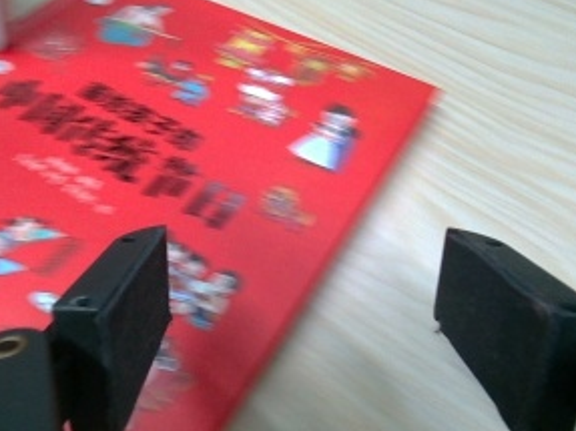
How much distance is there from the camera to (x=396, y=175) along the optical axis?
0.529ft

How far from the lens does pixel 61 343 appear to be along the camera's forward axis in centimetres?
5.8

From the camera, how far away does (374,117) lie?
161 millimetres

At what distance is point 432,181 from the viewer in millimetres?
160

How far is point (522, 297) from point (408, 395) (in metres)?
0.061

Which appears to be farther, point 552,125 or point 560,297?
point 552,125

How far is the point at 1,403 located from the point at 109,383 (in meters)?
0.015

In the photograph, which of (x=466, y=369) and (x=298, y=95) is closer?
(x=466, y=369)

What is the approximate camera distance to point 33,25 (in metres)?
0.185

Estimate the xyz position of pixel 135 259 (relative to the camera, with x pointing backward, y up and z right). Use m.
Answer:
(-0.073, -0.008, -0.026)

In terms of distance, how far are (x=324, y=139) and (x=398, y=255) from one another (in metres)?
0.047

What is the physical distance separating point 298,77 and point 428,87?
0.164ft

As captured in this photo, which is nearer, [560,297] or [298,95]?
[560,297]

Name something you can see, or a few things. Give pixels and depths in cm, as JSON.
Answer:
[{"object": "red book", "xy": [37, 153], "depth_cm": 14.7}]

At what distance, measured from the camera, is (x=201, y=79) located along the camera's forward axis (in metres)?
0.169

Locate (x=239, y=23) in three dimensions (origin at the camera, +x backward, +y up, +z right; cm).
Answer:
(-18.9, 8.4, -2.1)

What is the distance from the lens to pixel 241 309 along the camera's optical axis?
12.0cm

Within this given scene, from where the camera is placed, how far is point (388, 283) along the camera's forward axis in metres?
0.138
